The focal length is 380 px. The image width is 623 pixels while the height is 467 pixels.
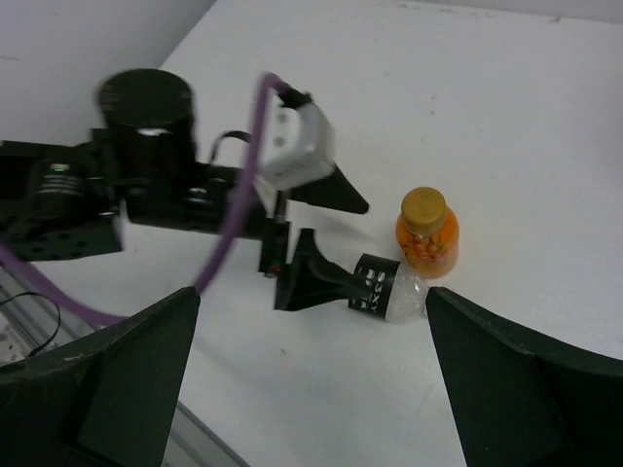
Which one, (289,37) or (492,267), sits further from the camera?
(289,37)

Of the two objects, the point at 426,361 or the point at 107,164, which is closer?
the point at 107,164

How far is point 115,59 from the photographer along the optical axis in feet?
2.668

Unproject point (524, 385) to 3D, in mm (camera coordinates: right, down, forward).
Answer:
(43, 31, 79)

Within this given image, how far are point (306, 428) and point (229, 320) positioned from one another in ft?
0.524

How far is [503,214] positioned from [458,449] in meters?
0.249

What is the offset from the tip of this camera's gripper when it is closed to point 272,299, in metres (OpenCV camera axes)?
(-0.053, 0.055, 0.326)

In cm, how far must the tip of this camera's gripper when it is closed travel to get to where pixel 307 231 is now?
11.2

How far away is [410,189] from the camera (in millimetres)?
479

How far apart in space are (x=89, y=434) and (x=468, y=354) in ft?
0.314

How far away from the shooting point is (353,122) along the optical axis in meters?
0.552

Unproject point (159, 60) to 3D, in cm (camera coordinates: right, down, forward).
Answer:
(-36.8, -41.1, 89.0)

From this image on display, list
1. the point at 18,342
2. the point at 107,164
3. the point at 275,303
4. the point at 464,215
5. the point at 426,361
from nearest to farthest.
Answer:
the point at 107,164
the point at 275,303
the point at 426,361
the point at 464,215
the point at 18,342

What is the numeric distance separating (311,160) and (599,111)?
412mm

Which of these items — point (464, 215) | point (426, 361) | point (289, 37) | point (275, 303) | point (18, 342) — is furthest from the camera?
point (289, 37)

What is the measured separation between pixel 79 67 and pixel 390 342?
2.639 ft

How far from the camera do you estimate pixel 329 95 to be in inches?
23.18

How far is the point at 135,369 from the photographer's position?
0.325 feet

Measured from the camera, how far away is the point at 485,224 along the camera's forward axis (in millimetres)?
432

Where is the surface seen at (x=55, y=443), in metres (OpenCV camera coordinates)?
(-0.048, 0.038, 0.070)

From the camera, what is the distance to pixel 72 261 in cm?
61.3

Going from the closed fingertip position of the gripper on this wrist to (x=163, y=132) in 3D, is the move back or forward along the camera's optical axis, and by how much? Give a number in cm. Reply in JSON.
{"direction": "forward", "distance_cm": 7.5}

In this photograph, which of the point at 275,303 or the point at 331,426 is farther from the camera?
the point at 331,426

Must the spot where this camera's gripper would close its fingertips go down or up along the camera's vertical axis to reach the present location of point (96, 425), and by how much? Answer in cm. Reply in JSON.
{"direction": "down", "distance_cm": 1.8}

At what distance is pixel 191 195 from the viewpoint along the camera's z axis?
0.279 metres

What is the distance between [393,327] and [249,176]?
0.261 meters

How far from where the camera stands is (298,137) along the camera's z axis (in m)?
0.220
